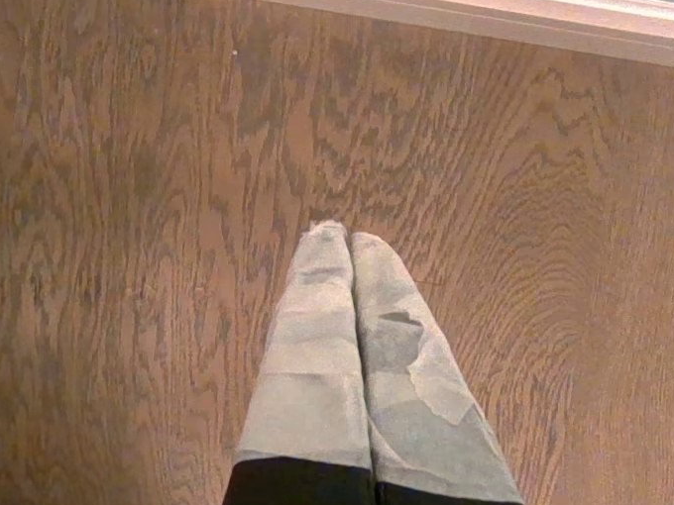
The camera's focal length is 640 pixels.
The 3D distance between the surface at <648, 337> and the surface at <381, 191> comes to 274 millimeters.
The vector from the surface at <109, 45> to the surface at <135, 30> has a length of 25 millimeters.
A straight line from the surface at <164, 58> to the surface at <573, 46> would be 346 millimeters long.
